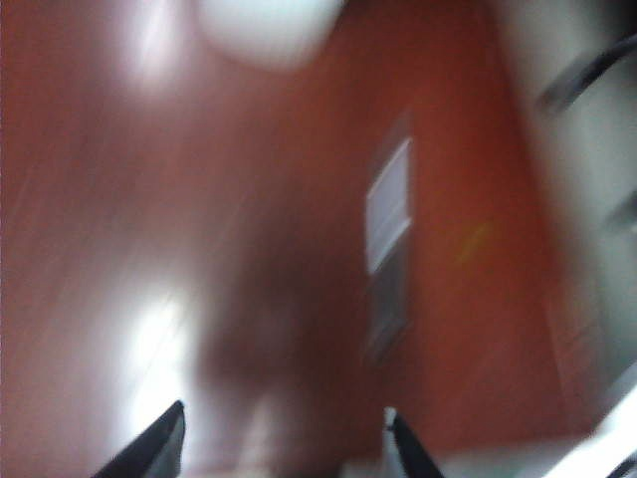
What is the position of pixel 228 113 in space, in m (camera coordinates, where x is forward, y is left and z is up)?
(0.264, 0.057, 0.074)

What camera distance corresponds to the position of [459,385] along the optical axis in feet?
0.859

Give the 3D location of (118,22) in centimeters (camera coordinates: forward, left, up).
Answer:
(26.3, 12.1, 12.6)

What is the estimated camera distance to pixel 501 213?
11.09 inches

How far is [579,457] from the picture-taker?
0.270 m

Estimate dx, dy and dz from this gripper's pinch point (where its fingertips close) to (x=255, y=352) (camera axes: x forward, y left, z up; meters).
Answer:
(0.151, 0.030, -0.023)

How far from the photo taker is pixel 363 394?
0.826 feet

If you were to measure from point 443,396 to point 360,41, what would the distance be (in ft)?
0.726

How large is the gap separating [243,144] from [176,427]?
197 mm

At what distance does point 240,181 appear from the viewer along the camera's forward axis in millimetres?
258

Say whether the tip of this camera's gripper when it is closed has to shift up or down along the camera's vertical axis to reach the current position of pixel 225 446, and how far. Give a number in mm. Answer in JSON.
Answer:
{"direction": "down", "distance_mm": 70}

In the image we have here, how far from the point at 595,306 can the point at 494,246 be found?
76mm

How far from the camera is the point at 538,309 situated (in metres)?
0.276

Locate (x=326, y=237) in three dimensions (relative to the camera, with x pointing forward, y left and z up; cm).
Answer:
(26.1, 0.0, 0.2)

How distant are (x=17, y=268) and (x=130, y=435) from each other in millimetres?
104

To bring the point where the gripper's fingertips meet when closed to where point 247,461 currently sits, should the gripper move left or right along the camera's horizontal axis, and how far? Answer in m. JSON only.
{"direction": "left", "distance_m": 0.032}

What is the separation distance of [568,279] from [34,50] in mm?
342

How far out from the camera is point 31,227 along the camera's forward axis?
23.8 centimetres

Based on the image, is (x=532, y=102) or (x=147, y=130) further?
(x=532, y=102)

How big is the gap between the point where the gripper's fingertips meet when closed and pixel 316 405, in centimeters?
16.1

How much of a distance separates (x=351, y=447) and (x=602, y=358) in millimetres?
165

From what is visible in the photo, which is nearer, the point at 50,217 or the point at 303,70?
the point at 50,217

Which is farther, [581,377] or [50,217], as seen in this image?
[581,377]

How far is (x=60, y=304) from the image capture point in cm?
23.4

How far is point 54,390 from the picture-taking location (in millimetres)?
228
